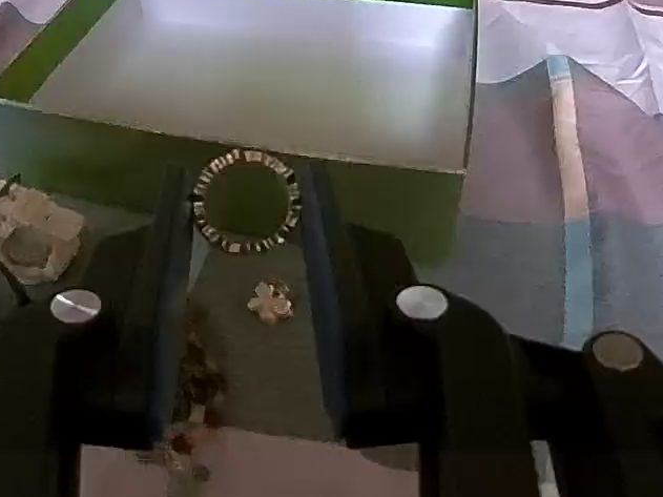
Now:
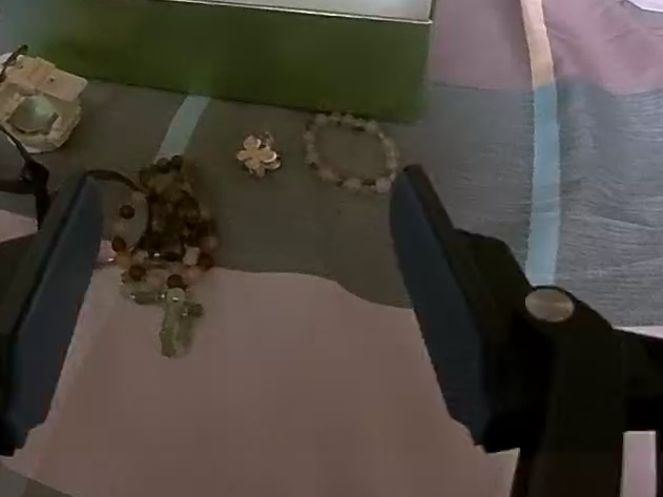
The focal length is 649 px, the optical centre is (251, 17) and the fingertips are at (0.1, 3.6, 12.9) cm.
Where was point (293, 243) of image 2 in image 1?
[307, 402]
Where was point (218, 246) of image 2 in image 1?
[225, 403]
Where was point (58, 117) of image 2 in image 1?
[53, 250]
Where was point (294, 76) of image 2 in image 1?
[311, 209]
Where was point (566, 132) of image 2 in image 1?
[600, 274]
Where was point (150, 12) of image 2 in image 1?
[154, 138]
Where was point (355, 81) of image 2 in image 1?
[377, 218]
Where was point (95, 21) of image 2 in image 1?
[94, 141]
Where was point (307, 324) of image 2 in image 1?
[320, 491]
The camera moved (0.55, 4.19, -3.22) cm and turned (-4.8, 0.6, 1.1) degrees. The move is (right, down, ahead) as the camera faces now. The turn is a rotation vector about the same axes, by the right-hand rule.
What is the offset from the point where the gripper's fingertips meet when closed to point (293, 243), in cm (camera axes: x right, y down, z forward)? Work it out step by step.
Same point in image 1: (307, 402)
Lens distortion: too large to triangulate
Depth: about 30.2 cm
Right of the camera: about 2.1 cm
Down from the camera: about 11.0 cm
From the fingertips = (right, down, depth) - fingertips = (2.1, 11.0, 30.2) - (0.1, 3.6, 12.9) = (2.0, 7.4, 17.3) cm
Between the fingers? no
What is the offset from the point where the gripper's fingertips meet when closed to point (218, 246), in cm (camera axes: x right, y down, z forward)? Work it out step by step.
Same point in image 1: (225, 403)
Lens distortion: too large to triangulate
Depth: about 30.5 cm
Right of the camera: about -1.6 cm
Down from the camera: about 11.3 cm
From the fingertips = (right, down, depth) - fingertips = (-1.6, 11.3, 30.5) - (0.1, 3.6, 12.9) = (-1.7, 7.7, 17.6) cm
Between the fingers? no
